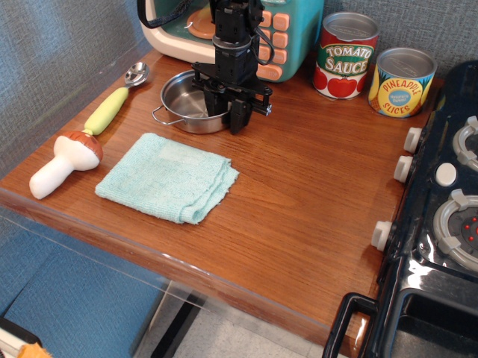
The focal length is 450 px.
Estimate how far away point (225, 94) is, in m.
0.509
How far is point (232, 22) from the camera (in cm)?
44.2
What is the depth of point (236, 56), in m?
0.463
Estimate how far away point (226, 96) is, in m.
0.511
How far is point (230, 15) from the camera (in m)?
0.438
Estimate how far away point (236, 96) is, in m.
0.503
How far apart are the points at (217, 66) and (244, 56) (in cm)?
3.1
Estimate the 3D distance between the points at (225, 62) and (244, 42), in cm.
2.9
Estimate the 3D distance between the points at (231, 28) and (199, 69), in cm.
7.4
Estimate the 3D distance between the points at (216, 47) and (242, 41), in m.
0.027
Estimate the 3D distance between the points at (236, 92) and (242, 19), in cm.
9.1
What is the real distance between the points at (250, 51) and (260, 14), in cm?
4.0
